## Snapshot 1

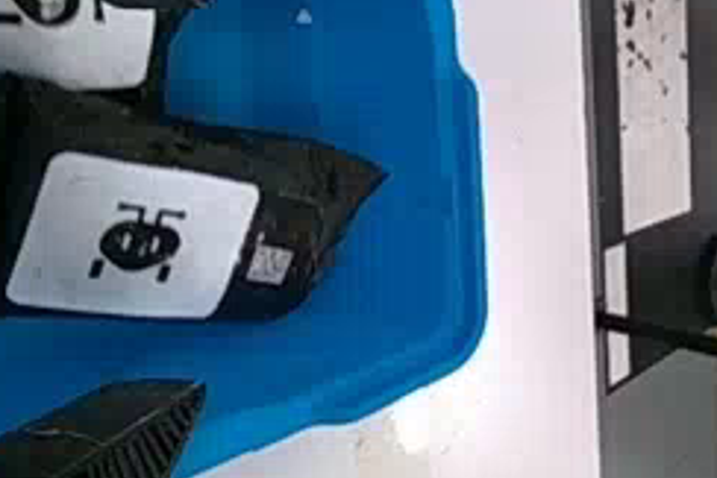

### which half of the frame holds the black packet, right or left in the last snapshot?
left

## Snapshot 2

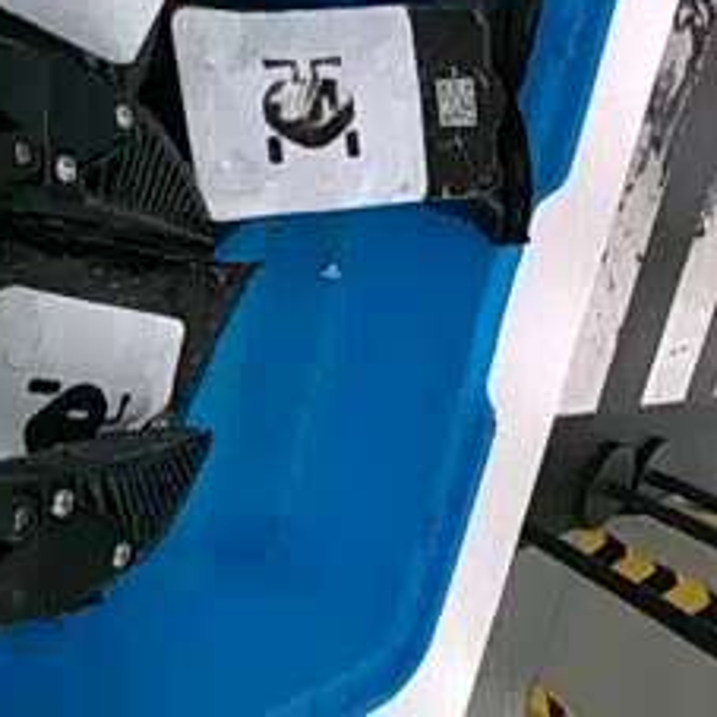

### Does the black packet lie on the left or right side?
right

